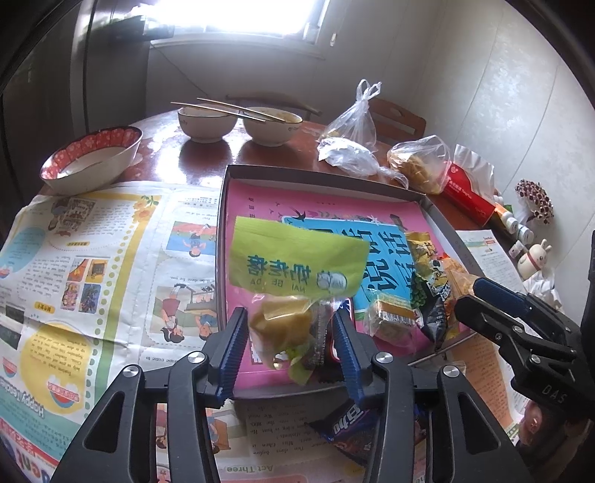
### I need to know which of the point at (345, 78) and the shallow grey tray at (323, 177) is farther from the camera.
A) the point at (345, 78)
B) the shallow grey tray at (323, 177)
A) the point at (345, 78)

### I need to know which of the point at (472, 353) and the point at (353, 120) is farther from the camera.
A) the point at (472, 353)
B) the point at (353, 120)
B) the point at (353, 120)

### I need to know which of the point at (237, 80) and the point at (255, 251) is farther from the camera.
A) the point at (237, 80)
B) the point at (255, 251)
A) the point at (237, 80)

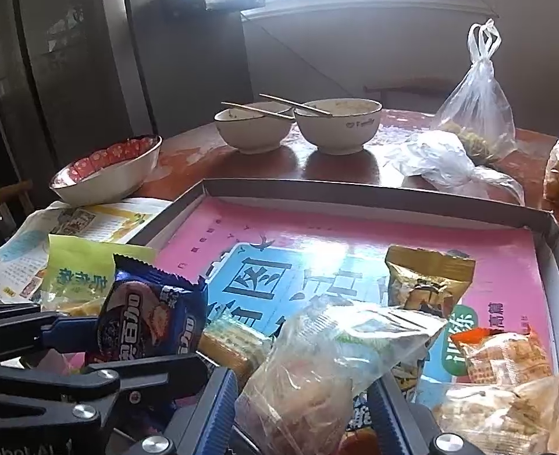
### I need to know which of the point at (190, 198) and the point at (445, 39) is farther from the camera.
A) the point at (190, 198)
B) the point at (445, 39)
B) the point at (445, 39)

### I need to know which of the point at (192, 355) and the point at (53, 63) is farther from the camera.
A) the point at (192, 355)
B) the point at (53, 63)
B) the point at (53, 63)

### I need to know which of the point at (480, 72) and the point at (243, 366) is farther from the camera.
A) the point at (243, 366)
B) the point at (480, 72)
B) the point at (480, 72)

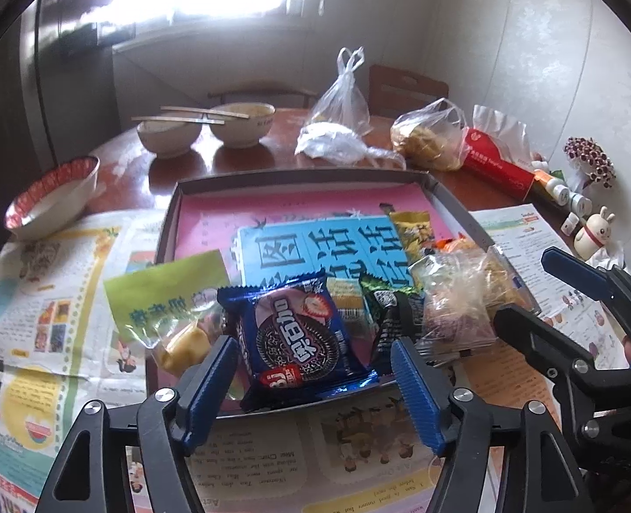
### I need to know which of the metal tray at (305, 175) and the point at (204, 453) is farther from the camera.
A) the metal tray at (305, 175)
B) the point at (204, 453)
A) the metal tray at (305, 175)

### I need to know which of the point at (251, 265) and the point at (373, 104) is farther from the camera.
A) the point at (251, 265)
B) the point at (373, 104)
B) the point at (373, 104)

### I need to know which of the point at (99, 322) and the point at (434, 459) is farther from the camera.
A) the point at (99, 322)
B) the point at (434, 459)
A) the point at (99, 322)

